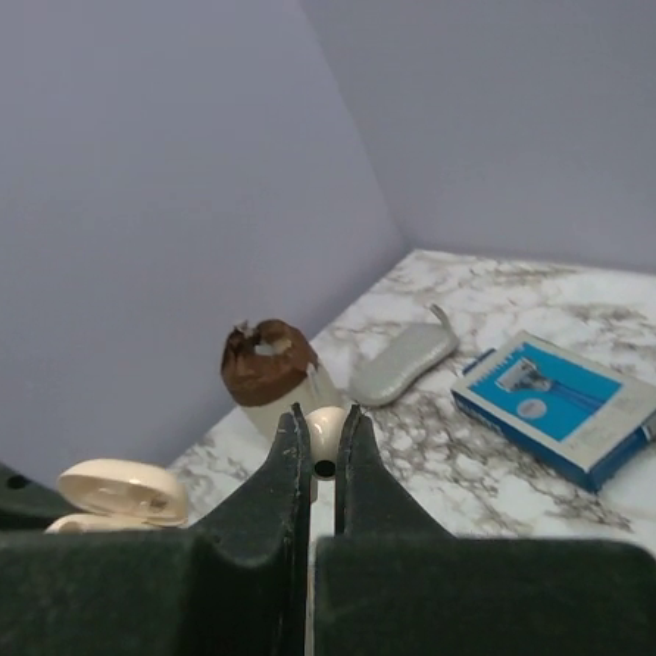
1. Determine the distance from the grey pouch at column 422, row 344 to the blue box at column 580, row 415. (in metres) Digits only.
0.249
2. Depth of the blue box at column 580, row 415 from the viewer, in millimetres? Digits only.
540
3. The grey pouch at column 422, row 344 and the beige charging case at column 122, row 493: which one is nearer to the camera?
beige charging case
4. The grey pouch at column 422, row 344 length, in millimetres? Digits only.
161
